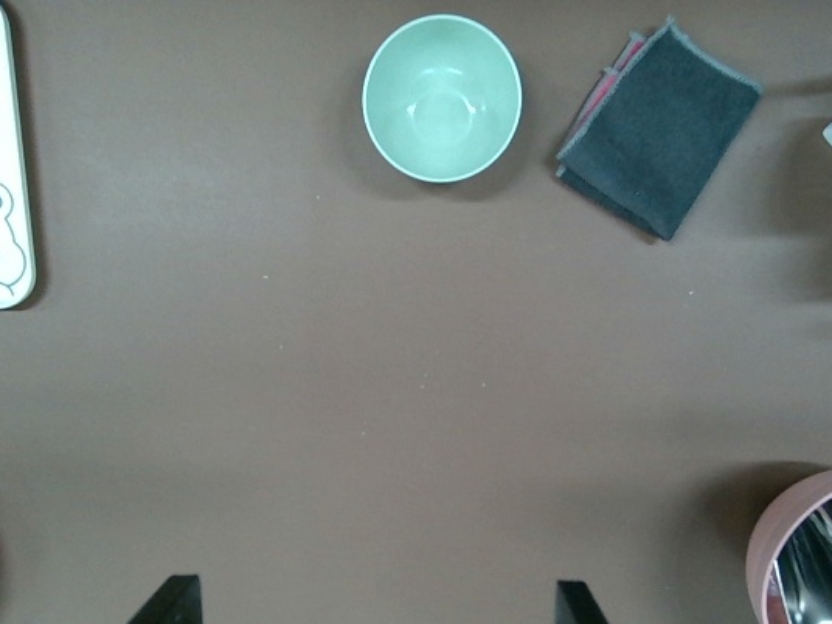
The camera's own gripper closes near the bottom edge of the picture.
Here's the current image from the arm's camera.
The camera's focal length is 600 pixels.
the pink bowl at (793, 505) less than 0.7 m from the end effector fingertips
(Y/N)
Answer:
Y
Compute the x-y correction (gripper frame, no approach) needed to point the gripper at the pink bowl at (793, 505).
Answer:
right 0.309 m, down 0.079 m
